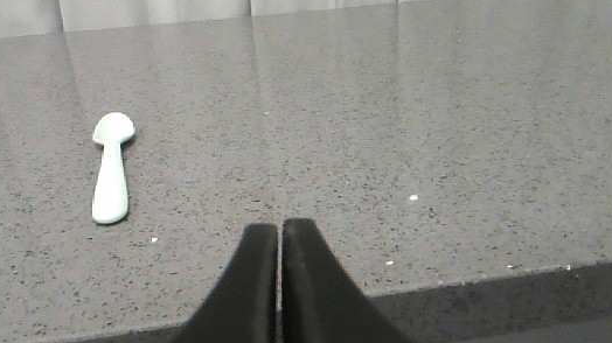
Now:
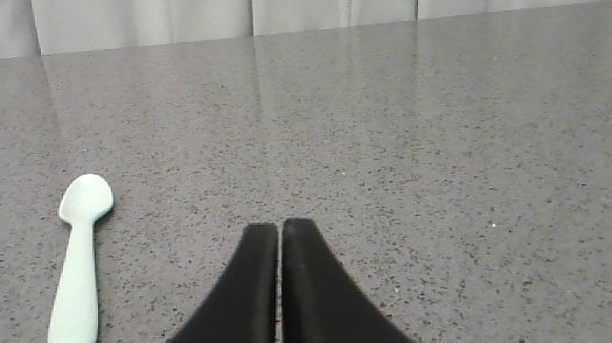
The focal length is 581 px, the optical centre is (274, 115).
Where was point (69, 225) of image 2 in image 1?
[101, 146]
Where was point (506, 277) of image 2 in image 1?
[429, 174]
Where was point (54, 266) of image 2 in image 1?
[92, 172]
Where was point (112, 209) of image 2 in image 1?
[134, 137]
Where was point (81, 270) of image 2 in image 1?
[113, 171]
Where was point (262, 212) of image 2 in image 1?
[251, 139]
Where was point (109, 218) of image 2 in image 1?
[132, 143]
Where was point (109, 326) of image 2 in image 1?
[136, 204]
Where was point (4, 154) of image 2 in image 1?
[42, 103]
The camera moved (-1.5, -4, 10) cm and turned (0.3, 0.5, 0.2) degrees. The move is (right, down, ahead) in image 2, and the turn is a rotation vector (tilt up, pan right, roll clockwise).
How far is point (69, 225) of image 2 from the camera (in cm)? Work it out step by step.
In image 1: (101, 146)
Lens distortion: small
Without the rotation = (101, 146) rotated by (-0.3, -0.5, -0.2) degrees = (96, 150)
Parallax in y = 150 - 225 = -75 px
Pixels from centre = 150 - 115 = 35 px
Depth = (focal length * move down - pixels from centre * move ahead) / parallax = (581 * (-4) - 35 * 10) / (-75) = (-2324 - 350) / (-75) = -2674 / (-75) = 35.7 cm
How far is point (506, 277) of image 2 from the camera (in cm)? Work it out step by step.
In image 1: (429, 174)
Lens distortion: small
Without the rotation = (429, 174) rotated by (-0.3, -0.5, -0.2) degrees = (424, 176)
Parallax in y = 176 - 277 = -101 px
Pixels from centre = 176 - 115 = 61 px
Depth = (focal length * move down - pixels from centre * move ahead) / parallax = (581 * (-4) - 61 * 10) / (-101) = (-2324 - 610) / (-101) = -2934 / (-101) = 29.0 cm
